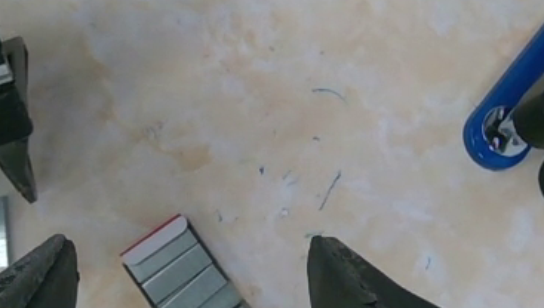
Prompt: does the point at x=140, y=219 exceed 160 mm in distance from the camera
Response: yes

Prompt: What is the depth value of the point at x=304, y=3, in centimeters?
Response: about 37.1 cm

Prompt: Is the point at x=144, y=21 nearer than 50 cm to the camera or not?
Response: yes

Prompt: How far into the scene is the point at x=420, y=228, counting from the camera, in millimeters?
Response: about 360 mm

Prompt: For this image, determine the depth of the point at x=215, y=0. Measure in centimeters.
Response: about 36.2 cm

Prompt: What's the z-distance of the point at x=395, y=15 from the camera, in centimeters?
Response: about 38.0 cm

